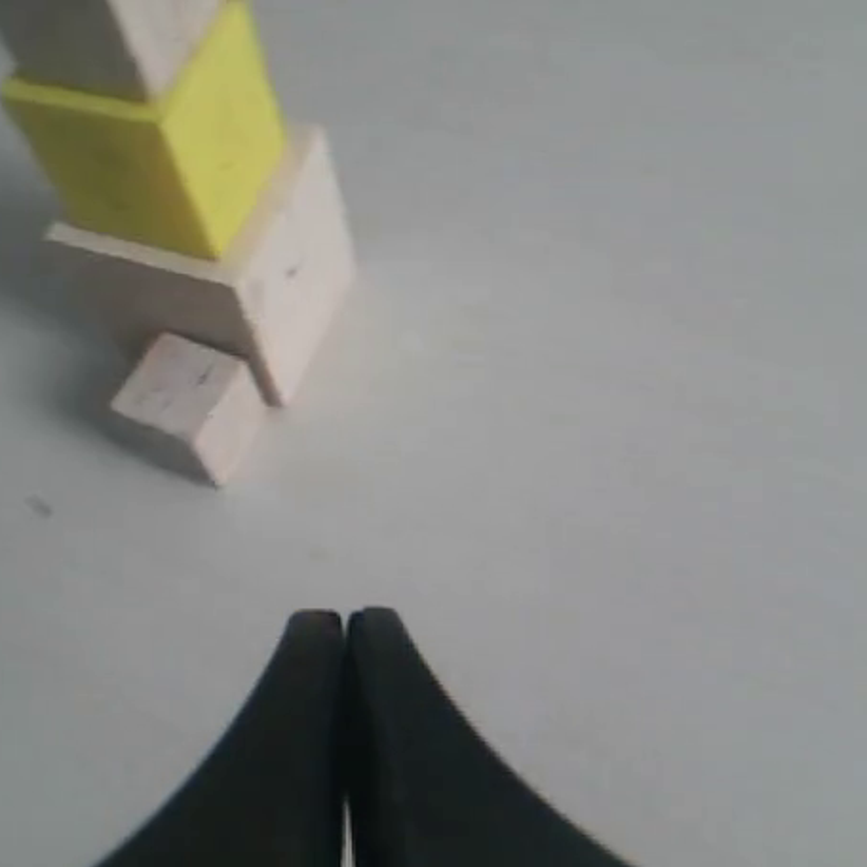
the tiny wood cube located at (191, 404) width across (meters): 0.053
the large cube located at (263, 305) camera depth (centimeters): 33.8
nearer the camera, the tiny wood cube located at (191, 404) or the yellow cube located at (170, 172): yellow cube
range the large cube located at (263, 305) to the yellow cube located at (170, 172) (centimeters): 6.3
